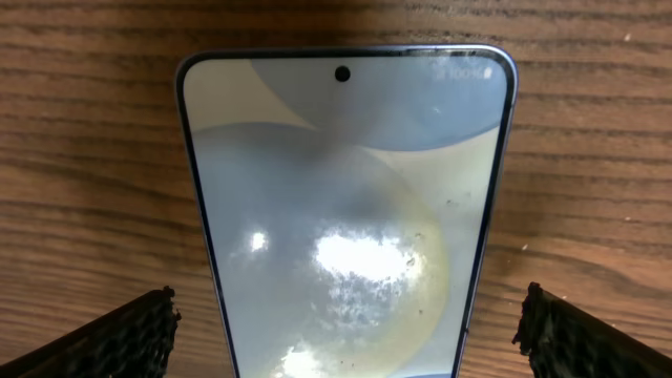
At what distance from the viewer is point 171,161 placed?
0.09 metres

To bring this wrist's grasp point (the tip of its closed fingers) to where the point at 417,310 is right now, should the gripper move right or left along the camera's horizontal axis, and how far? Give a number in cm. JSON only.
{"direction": "right", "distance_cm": 2.5}

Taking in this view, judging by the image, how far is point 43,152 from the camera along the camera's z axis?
9.0 centimetres

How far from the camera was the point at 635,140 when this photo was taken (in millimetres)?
87

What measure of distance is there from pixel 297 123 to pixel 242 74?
0.65 inches

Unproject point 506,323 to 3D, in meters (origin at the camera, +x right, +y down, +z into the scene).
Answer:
(0.057, 0.045, 0.115)

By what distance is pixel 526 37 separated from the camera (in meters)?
0.08

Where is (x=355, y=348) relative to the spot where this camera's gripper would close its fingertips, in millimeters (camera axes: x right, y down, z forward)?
(7, 17, 14)

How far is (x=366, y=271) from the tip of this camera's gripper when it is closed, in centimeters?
1.4

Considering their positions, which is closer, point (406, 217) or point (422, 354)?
point (406, 217)

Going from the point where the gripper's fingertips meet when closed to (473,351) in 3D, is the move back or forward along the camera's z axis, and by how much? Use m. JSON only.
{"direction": "forward", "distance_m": 0.025}

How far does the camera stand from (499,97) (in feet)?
0.25

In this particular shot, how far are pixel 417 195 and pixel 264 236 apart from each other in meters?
0.04

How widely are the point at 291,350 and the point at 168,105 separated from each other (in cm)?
8.2

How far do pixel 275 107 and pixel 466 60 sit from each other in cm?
4.3

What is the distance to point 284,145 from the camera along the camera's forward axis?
8.3 centimetres

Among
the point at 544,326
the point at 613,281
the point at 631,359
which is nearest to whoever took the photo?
the point at 631,359

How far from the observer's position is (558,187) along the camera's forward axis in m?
0.09

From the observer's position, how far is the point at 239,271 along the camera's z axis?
98mm

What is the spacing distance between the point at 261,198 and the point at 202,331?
61 mm

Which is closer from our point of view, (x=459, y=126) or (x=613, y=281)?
(x=459, y=126)

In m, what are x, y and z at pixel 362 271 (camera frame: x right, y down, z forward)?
(0.007, 0.023, 0.097)

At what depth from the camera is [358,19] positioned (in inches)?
2.99

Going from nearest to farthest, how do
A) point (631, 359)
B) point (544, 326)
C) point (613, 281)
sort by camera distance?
point (631, 359), point (544, 326), point (613, 281)

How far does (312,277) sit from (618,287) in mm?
97

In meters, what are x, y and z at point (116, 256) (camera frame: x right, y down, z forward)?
(-0.068, 0.021, 0.104)

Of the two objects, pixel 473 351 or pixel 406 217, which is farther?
pixel 473 351
